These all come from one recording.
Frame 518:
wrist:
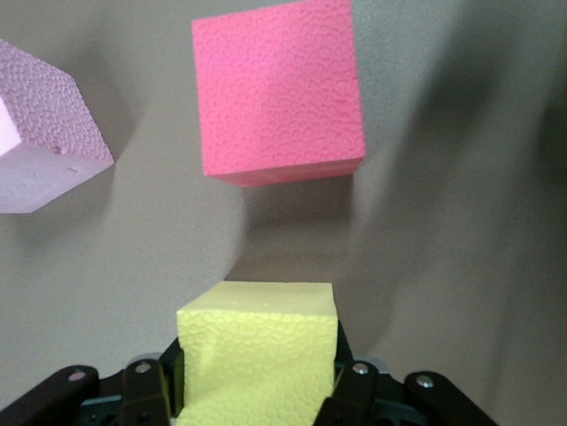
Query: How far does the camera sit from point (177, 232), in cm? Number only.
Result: 19.3
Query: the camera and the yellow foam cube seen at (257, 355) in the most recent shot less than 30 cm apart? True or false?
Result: True.
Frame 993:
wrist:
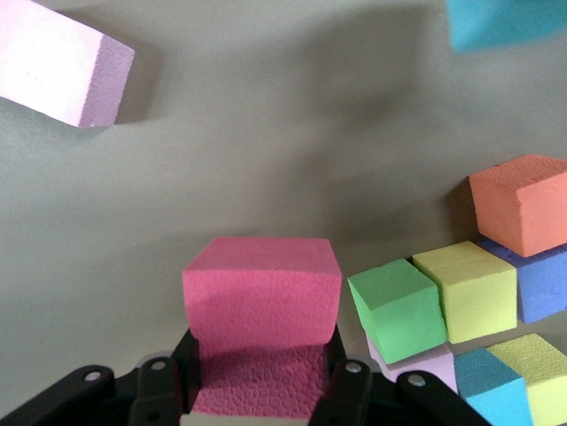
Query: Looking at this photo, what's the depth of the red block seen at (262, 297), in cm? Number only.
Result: 12.9
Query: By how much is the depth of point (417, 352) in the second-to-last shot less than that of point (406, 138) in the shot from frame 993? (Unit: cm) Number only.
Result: 12.8
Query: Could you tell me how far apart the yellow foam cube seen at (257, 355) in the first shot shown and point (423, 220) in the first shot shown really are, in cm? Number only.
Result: 10.7
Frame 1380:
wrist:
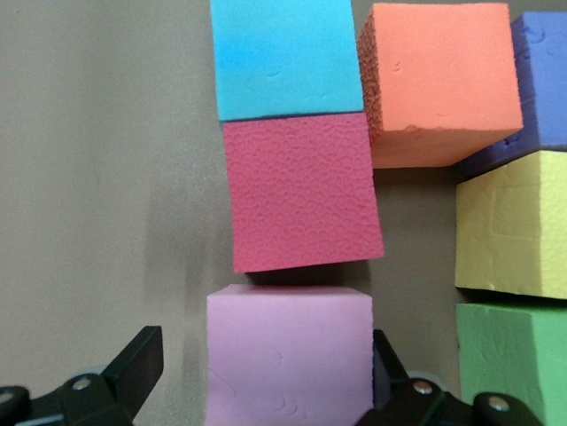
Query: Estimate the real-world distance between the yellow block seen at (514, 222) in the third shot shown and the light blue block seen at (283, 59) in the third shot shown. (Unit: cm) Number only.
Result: 12.3
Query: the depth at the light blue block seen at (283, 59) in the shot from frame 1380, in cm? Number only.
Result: 14.3
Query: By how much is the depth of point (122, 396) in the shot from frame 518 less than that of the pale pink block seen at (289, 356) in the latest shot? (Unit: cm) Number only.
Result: 2.8
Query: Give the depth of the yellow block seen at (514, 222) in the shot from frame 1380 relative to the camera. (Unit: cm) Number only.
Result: 15.1
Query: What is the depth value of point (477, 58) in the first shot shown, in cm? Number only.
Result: 17.1
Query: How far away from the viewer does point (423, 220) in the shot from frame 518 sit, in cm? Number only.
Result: 17.5
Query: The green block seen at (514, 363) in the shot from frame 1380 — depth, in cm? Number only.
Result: 14.7
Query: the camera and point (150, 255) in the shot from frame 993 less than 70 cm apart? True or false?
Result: True.
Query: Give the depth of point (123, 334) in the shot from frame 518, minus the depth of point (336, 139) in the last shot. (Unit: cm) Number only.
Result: 5.8
